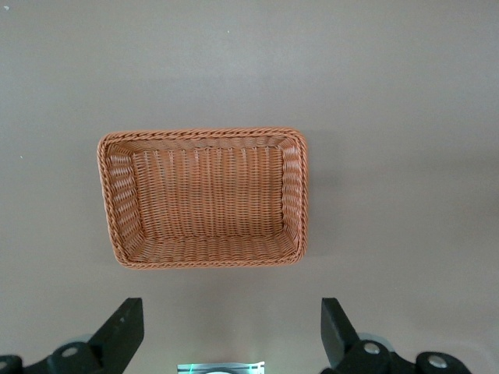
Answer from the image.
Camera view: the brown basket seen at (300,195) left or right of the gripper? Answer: Right, judging by the image.
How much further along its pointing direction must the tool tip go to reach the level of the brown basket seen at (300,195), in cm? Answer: 34.7cm in the pointing direction.
